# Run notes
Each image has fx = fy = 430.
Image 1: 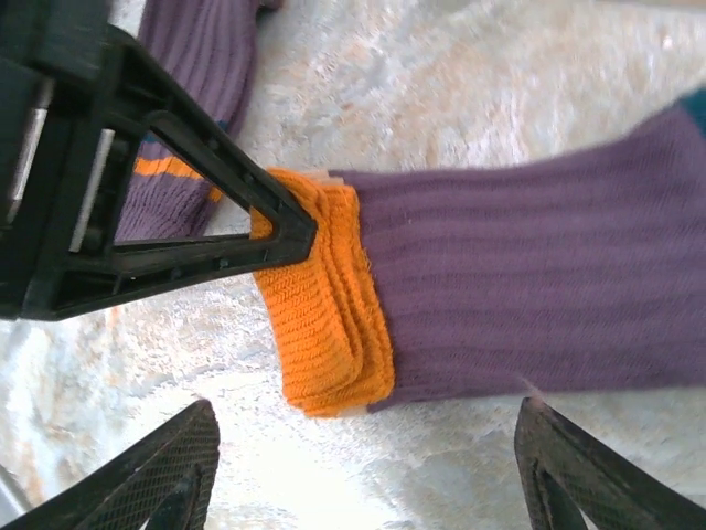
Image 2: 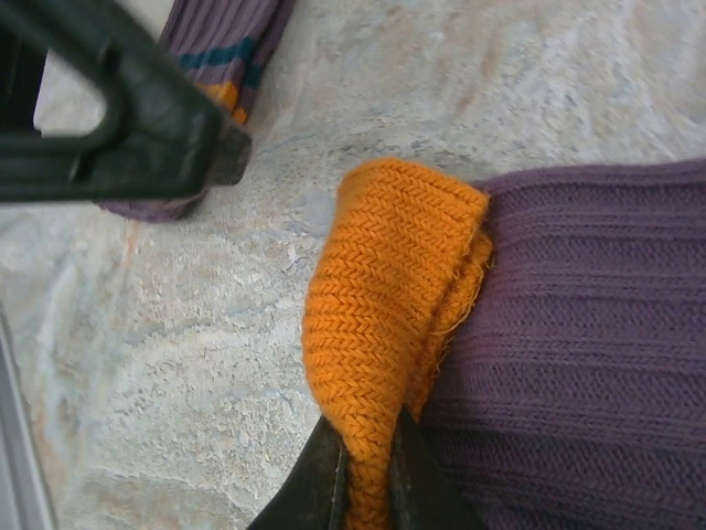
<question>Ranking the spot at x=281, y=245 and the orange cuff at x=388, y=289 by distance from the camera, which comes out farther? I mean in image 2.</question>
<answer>the spot at x=281, y=245</answer>
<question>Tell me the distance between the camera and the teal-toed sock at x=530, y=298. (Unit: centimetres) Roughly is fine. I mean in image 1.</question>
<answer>14 cm</answer>
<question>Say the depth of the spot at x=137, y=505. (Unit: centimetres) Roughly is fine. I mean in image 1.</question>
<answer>6 cm</answer>
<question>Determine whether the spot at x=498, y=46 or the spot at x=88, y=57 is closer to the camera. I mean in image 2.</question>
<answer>the spot at x=88, y=57</answer>
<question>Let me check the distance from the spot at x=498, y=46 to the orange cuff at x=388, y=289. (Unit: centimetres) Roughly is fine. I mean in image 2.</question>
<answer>8 cm</answer>
